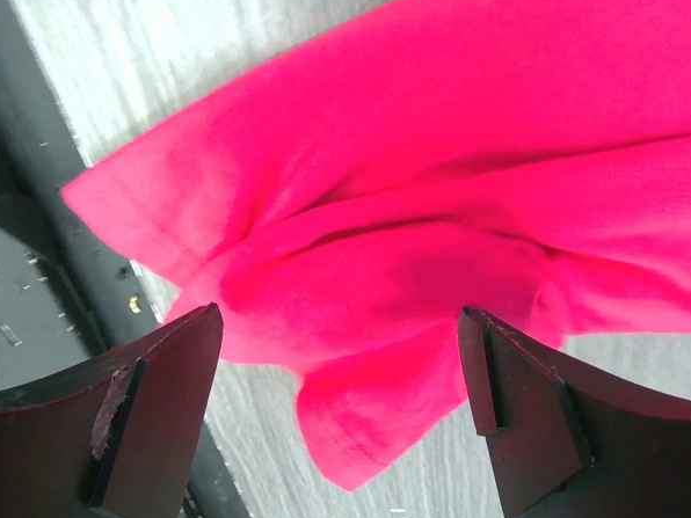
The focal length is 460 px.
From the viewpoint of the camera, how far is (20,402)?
69 millimetres

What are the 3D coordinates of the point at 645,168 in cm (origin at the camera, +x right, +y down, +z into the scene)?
(10.8, -3.3, 16.2)

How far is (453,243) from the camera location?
168 mm

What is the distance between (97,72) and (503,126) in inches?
5.76

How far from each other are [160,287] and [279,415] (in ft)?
0.32

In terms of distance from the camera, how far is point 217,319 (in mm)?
147

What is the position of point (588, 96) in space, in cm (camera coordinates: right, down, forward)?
(8.5, -5.7, 15.7)

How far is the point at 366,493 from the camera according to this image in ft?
0.94

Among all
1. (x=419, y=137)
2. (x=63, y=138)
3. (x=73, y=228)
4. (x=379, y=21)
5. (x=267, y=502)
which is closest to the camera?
(x=379, y=21)

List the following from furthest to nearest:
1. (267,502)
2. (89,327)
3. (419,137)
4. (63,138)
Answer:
(267,502)
(89,327)
(63,138)
(419,137)

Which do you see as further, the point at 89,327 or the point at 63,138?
the point at 89,327

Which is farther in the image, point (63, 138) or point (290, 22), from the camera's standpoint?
point (63, 138)

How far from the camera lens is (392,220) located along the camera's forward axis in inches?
6.74

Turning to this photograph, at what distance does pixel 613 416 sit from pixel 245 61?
0.15 metres

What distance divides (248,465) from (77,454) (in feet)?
0.72

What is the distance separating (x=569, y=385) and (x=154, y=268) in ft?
0.52

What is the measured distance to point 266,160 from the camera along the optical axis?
16.3 centimetres

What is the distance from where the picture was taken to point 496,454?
0.12m

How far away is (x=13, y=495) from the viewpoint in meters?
0.06

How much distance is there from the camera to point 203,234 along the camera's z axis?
176 mm

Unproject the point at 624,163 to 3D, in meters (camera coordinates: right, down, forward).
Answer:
(0.101, -0.034, 0.162)

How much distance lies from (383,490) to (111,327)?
0.623 ft

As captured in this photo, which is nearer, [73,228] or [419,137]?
[419,137]
